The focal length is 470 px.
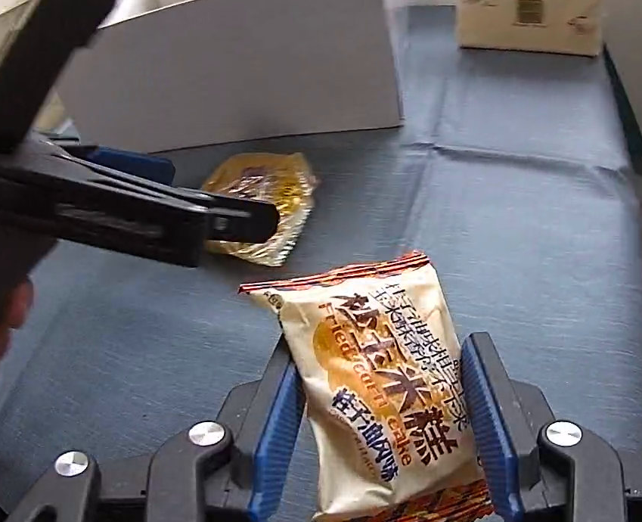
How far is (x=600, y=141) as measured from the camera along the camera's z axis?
0.863 ft

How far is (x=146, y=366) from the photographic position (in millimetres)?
233

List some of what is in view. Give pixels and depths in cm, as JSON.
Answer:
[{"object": "blue tablecloth", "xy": [511, 234], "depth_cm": 23.3}, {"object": "tissue pack", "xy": [530, 10], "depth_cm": 32.4}, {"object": "orange-and-cream corn cake packet", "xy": [383, 400], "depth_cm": 10.5}, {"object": "white box", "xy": [254, 60], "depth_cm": 29.2}]

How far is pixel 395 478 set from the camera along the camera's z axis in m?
0.10

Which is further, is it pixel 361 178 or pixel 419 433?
pixel 361 178

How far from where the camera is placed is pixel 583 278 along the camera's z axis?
0.20 meters

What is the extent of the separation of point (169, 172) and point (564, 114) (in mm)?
274

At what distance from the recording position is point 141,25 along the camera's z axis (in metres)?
0.28

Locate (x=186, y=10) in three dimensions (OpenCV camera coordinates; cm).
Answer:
(-9.4, -16.2, 26.8)

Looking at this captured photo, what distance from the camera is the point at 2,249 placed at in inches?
5.39

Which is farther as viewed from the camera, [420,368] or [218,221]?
[218,221]

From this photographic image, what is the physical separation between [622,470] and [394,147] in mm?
265

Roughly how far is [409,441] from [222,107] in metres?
0.29

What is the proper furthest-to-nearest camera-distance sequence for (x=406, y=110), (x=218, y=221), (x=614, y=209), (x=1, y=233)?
(x=406, y=110), (x=614, y=209), (x=218, y=221), (x=1, y=233)

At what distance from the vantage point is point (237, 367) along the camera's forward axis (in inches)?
8.73

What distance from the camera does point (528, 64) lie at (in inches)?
13.46

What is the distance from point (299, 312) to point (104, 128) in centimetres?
33.0

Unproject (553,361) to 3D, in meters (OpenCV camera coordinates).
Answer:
(0.101, 0.046, 0.183)
